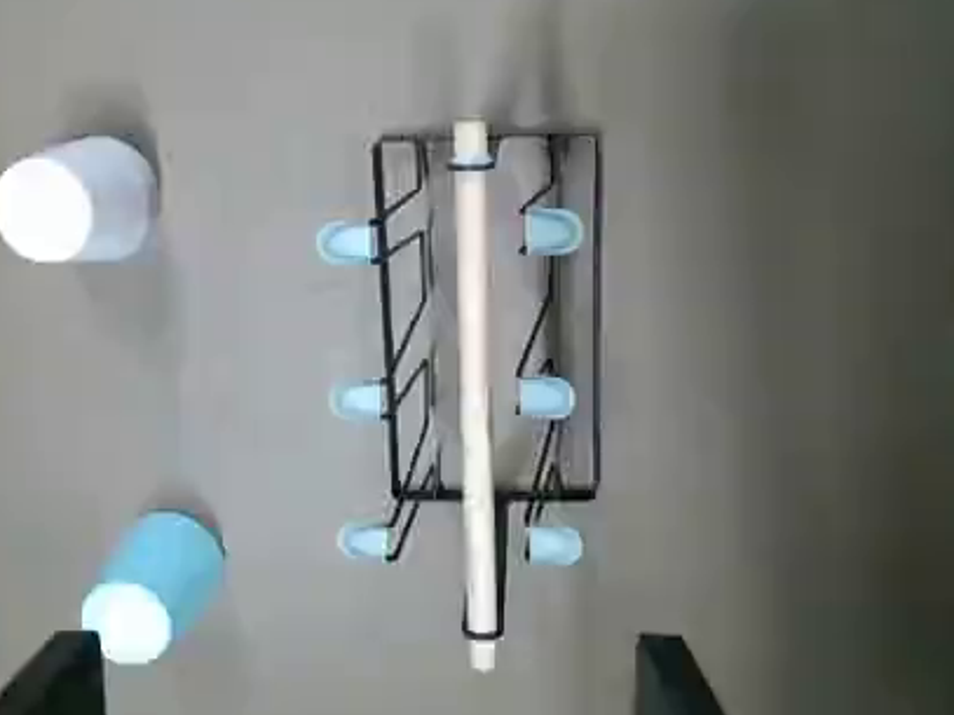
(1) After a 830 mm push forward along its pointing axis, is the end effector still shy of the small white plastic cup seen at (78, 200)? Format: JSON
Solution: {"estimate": false}
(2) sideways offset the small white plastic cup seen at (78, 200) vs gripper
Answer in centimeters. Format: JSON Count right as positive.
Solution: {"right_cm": -18.3}
